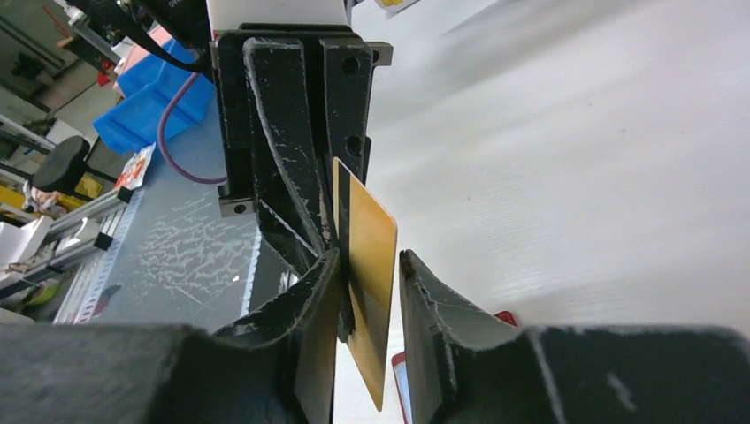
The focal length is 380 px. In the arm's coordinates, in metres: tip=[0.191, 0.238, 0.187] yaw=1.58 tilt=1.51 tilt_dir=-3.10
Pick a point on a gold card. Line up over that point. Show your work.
Gold card: pixel (368, 234)
Where the gripper would land: (368, 256)
Gap right in the image ≈ 0.011 m
Gap up in the image ≈ -0.004 m
Image right, in the arm's axes = (cos(yaw), sin(yaw)) = (cos(1.58), sin(1.58)) = (-0.009, 1.000)
Image up, in the arm's axes = (-sin(yaw), cos(yaw)) = (-1.000, -0.009)
Move = gap right × image right + gap up × image up = 0.011 × (-0.009, 1.000) + (-0.004) × (-1.000, -0.009) = (0.004, 0.011) m
Goal = tip + move = (0.191, 0.238) + (0.004, 0.011) = (0.195, 0.249) m
Distance to move = √(0.004² + 0.011²) = 0.012 m
Lined up before moving (within 0.02 m)? 0.012 < 0.02, so yes
